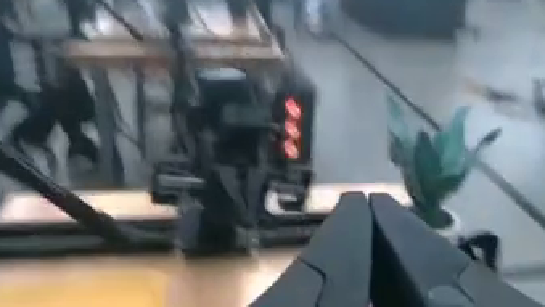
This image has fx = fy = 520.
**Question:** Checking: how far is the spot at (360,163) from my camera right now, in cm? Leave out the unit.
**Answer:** 307.4

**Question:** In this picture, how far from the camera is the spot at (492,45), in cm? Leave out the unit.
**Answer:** 438.0

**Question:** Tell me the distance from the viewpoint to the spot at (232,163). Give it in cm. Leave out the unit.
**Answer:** 60.8

